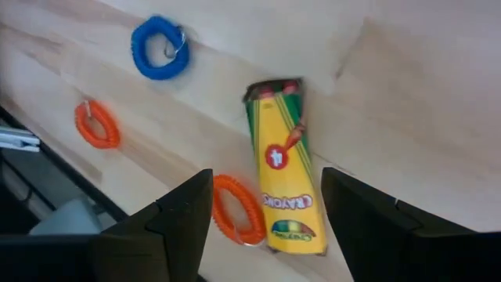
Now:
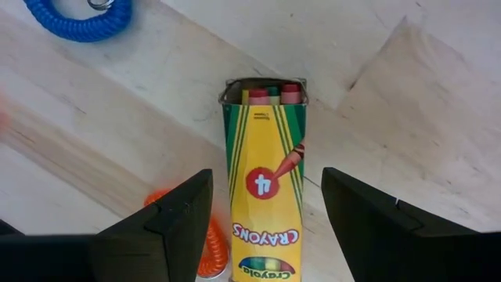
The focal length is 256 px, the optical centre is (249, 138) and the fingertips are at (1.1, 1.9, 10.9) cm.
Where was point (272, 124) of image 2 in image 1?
[276, 110]
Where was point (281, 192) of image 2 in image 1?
[290, 162]
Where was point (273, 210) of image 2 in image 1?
[287, 178]
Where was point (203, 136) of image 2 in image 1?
[239, 131]
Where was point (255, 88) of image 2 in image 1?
[264, 88]
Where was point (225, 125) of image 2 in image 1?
[248, 118]
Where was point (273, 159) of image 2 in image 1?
[281, 137]
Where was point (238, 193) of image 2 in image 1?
[261, 168]
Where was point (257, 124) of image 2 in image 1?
[266, 112]
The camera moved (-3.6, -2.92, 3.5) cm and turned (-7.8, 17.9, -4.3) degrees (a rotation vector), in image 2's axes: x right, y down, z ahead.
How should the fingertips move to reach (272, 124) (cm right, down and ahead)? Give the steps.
Same point in image 1: (276, 110)
Lens distortion: small
Corrected for the turn = (276, 110) rotated by (7.8, -17.9, 4.3) degrees = (198, 72)
Parallax in x = 198 - 272 = -74 px
Pixels from centre = 198 - 249 = -51 px
Depth = (focal length * move right - pixels from centre * move ahead) / parallax = (256 * (-3.6) - (-51) * 3.5) / (-74) = (-921.6 - (-178.5)) / (-74) = -743.1 / (-74) = 10.0 cm
Right of the camera = (x - centre x) * depth / focal length = (272 - 249) * 10.0 / 256 = 0.9 cm
Down from the camera = (y - centre y) * depth / focal length = (124 - 138) * 10.0 / 256 = -0.5 cm
From the fingertips = (right, down, depth) - fingertips = (0.9, -0.5, 10.0) - (1.1, 1.9, 10.9) = (-0.2, -2.4, -0.9) cm
If I closed now, would that point be between the fingertips? no
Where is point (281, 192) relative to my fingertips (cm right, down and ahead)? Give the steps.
Same point in image 1: (290, 162)
Lens distortion: small
Corrected for the turn = (290, 162) rotated by (7.8, -17.9, 4.3) degrees = (209, 127)
Parallax in x = 209 - 281 = -72 px
Pixels from centre = 209 - 249 = -40 px
Depth = (focal length * move right - pixels from centre * move ahead) / parallax = (256 * (-3.6) - (-40) * 3.5) / (-72) = (-921.6 - (-140)) / (-72) = -781.6 / (-72) = 10.9 cm
Right of the camera = (x - centre x) * depth / focal length = (281 - 249) * 10.9 / 256 = 1.4 cm
Down from the camera = (y - centre y) * depth / focal length = (192 - 138) * 10.9 / 256 = 2.3 cm
From the fingertips = (right, down, depth) - fingertips = (1.4, 2.3, 10.9) - (1.1, 1.9, 10.9) = (0.3, 0.4, 0.0) cm
If I closed now, would that point be between the fingertips? yes
